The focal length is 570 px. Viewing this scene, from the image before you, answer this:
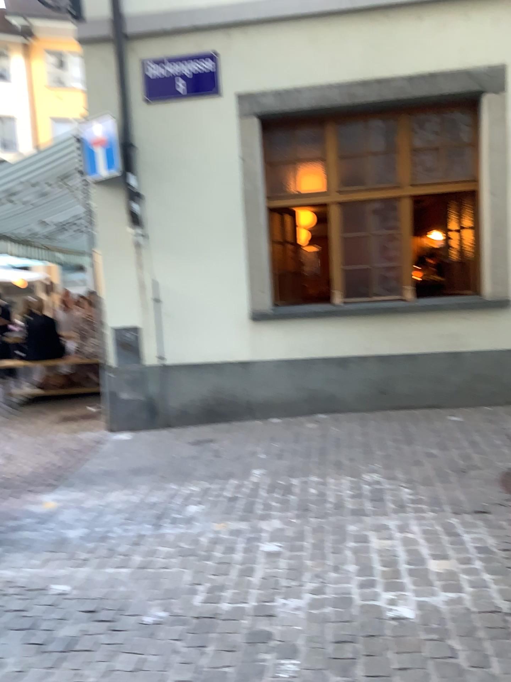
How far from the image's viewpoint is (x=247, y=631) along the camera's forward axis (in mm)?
2246

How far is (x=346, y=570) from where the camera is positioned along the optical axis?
104 inches

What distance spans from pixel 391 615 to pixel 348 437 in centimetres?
258

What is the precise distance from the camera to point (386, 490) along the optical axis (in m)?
3.59

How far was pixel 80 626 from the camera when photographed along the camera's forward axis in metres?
2.38

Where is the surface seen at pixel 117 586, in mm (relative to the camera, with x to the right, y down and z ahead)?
(-657, 1207, 2709)

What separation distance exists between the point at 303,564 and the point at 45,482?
2554mm

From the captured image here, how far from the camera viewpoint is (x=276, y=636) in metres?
2.19

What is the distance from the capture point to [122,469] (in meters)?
4.59

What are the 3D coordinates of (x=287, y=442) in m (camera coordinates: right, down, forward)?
(0.28, 0.93, 4.86)

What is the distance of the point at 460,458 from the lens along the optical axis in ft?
13.2

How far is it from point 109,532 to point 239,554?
0.91 meters

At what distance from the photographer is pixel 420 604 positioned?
231 cm

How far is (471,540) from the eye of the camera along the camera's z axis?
283 centimetres

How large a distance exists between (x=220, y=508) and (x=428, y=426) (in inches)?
85.5

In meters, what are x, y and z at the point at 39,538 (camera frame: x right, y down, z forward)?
(-1.29, 1.23, 3.42)
